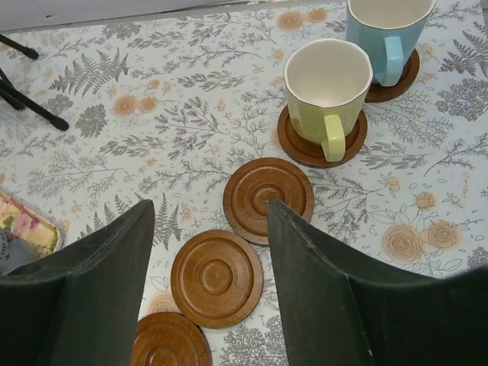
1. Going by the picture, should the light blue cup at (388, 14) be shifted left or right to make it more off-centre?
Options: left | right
right
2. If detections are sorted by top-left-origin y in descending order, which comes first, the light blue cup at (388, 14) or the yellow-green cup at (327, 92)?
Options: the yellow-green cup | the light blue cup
the yellow-green cup
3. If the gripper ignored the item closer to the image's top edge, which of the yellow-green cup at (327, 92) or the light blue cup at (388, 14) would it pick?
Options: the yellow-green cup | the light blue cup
the yellow-green cup
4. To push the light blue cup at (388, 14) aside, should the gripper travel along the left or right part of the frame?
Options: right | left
right
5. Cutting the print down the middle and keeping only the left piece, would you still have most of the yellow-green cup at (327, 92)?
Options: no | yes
no
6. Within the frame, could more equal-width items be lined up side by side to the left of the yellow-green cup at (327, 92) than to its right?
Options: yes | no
yes
